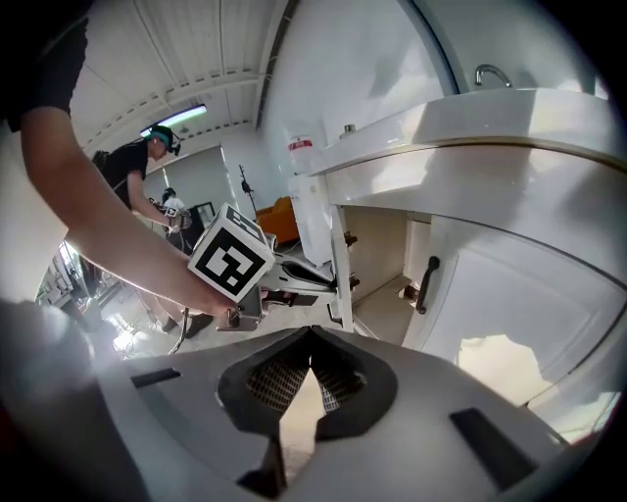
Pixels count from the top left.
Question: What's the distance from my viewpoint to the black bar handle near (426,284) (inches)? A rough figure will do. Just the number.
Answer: 8

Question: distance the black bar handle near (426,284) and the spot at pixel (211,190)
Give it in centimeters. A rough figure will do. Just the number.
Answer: 459

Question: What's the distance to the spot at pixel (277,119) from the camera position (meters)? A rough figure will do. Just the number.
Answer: 1.81

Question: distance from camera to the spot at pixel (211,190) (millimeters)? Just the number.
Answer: 3316

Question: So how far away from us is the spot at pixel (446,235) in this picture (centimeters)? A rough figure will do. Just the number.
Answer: 17

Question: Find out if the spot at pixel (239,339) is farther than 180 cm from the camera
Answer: no

